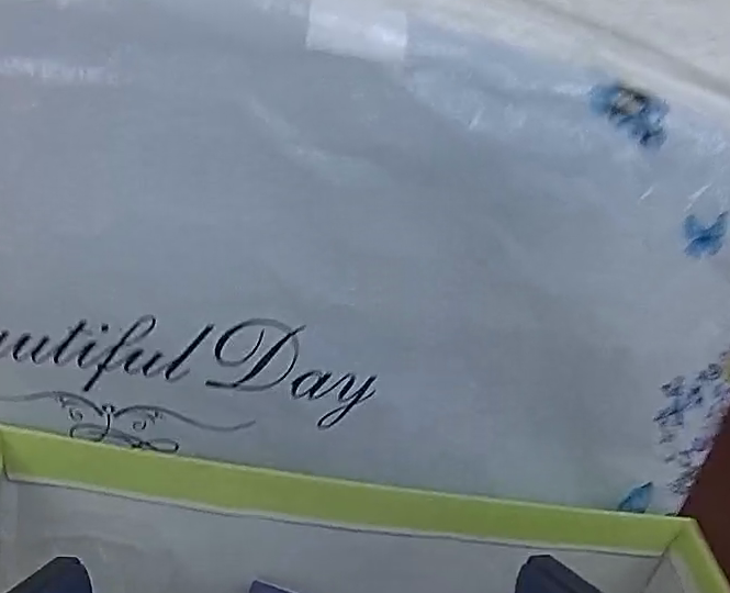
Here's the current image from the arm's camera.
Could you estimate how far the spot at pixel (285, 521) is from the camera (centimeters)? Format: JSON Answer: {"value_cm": 28.6}
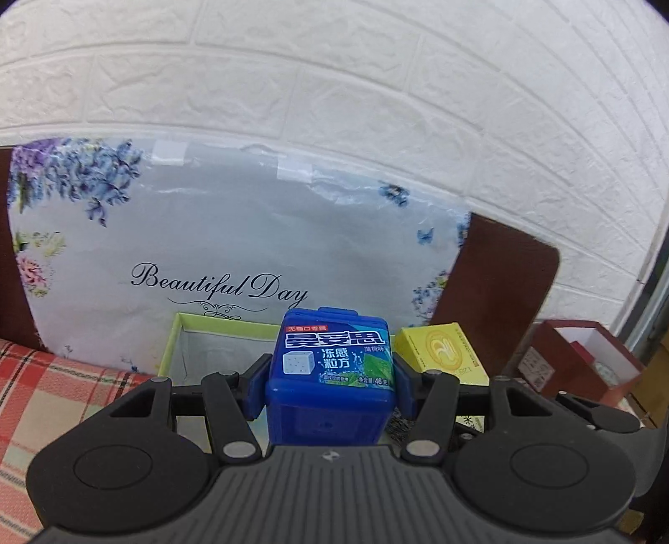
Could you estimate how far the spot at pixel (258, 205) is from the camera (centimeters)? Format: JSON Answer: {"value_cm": 25.0}
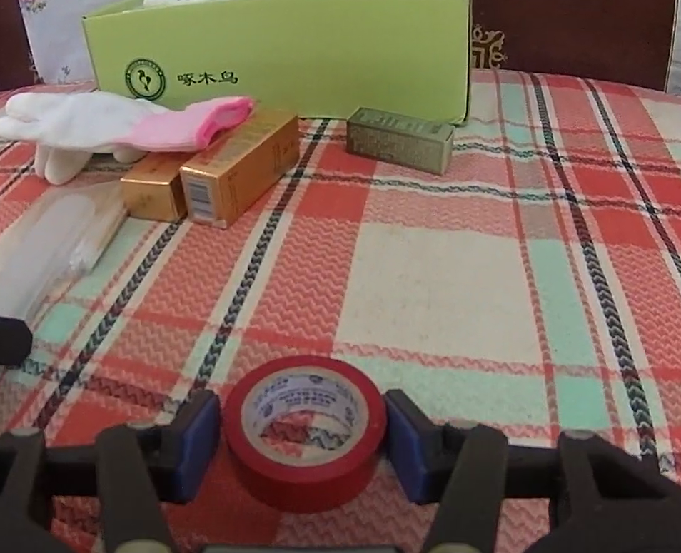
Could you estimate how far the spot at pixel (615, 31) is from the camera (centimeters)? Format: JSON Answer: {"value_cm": 41.4}
